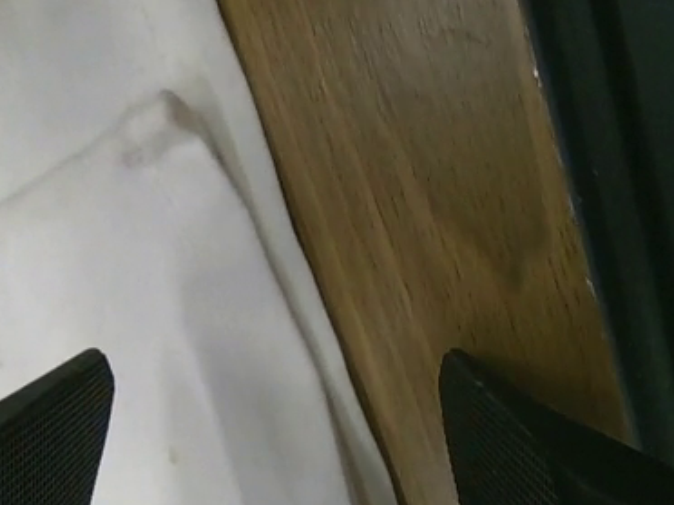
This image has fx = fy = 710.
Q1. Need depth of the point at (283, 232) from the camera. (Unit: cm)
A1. 16.1 centimeters.

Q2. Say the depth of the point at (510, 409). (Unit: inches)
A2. 4.2 inches.

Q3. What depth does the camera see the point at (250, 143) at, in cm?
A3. 16.0 centimeters.

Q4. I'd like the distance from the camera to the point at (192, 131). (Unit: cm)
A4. 16.3 centimeters.

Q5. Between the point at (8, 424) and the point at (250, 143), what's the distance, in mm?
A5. 84 millimeters.

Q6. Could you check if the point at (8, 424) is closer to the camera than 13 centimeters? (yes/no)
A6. Yes.

